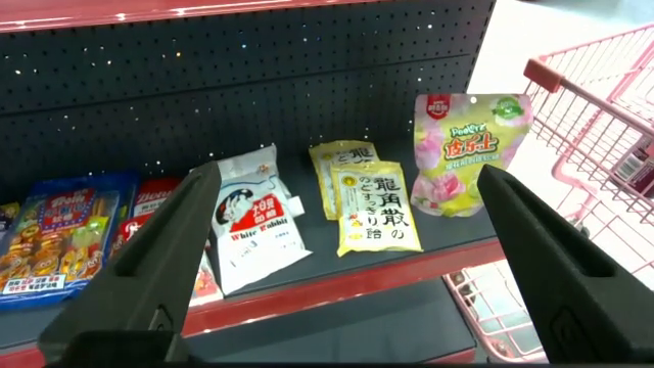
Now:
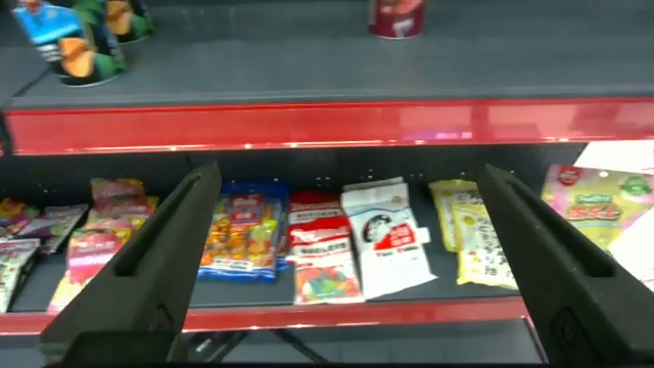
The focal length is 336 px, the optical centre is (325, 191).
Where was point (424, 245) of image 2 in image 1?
[297, 218]
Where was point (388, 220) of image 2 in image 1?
[250, 194]
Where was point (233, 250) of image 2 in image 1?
[39, 265]
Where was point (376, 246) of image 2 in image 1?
[233, 228]
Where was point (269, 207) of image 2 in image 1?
[101, 202]
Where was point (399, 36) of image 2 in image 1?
out of view
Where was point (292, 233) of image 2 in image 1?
[127, 229]
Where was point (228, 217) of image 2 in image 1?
[39, 223]
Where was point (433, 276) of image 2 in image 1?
[307, 252]
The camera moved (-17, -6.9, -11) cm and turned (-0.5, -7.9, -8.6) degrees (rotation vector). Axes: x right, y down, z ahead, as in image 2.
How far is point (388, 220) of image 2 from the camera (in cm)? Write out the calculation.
In image 1: (250, 194)
Lens distortion: small
With the camera's turn undone = (250, 194) rotated by (0.5, 7.9, 8.6) degrees = (298, 183)
Disparity in x = 298 - 388 = -90 px
Pixels from centre = 298 - 325 = -27 px
Depth = (focal length · move right - pixels from centre · move ahead) / disparity = (336 · (-17) - (-27) · (-11)) / (-90) = (-5712 - 297) / (-90) = -6009 / (-90) = 66.8 cm
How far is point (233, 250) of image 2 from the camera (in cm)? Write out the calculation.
In image 1: (39, 265)
Lens distortion: small
With the camera's turn undone = (39, 265) rotated by (0.5, 7.9, 8.6) degrees = (105, 219)
Disparity in x = 105 - 233 = -128 px
Pixels from centre = 105 - 325 = -220 px
Depth = (focal length · move right - pixels from centre · move ahead) / disparity = (336 · (-17) - (-220) · (-11)) / (-128) = (-5712 - 2420) / (-128) = -8132 / (-128) = 63.5 cm
